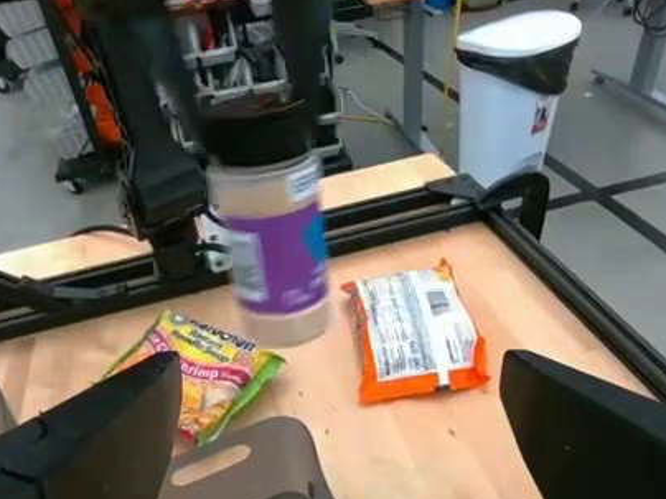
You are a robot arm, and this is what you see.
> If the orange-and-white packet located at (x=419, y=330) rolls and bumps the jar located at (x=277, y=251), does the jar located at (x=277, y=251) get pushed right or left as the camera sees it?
left
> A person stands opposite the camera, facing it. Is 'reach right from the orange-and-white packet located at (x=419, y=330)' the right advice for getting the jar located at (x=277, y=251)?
yes
